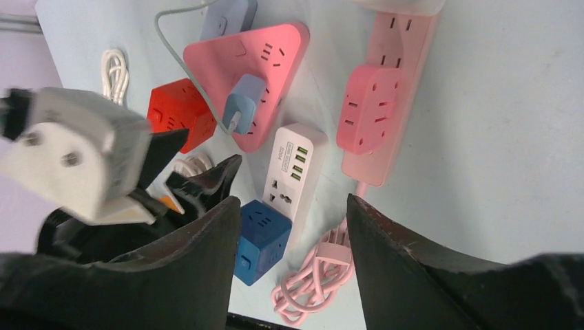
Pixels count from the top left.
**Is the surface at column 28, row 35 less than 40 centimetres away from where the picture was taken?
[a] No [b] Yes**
[a] No

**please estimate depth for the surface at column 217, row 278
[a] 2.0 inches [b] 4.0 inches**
[b] 4.0 inches

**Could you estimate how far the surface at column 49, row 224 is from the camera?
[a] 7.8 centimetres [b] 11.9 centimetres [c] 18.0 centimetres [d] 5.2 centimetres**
[c] 18.0 centimetres

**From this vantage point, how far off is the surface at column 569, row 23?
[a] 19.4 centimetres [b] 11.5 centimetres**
[a] 19.4 centimetres

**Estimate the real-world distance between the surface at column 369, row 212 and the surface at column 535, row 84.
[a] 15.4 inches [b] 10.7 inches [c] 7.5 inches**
[c] 7.5 inches

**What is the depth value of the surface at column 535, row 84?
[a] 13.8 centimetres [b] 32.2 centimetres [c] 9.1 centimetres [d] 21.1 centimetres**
[d] 21.1 centimetres

